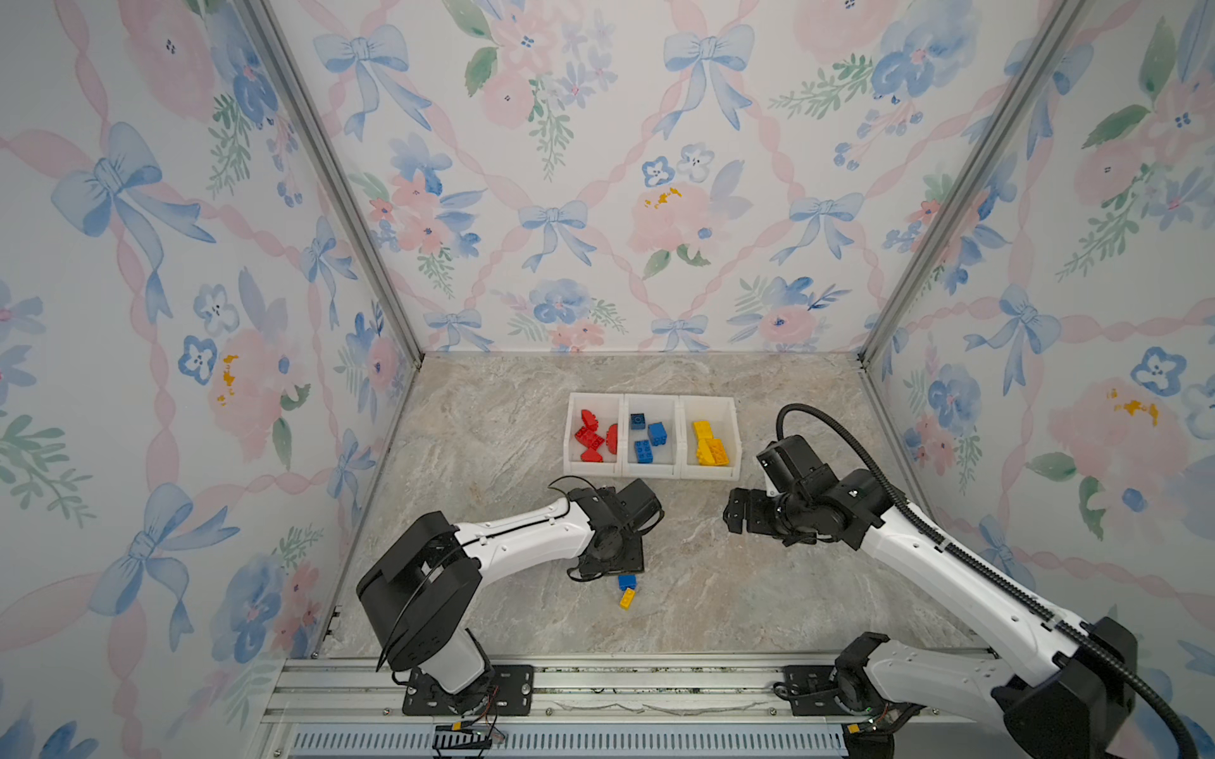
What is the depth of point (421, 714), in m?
0.73
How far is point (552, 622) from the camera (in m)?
0.82
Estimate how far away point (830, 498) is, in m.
0.54
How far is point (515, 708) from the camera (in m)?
0.74
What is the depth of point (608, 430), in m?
1.05
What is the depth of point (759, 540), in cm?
92.2
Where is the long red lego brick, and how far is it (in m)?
(588, 434), 1.051 m
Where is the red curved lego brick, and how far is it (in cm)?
(590, 425), 106.9 cm
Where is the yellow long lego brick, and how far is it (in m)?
(705, 458), 1.004 m
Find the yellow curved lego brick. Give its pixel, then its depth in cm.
(721, 458), 101.1 cm
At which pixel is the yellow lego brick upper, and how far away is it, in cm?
(704, 431), 106.0 cm
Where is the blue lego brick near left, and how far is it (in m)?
(645, 455), 1.018 m
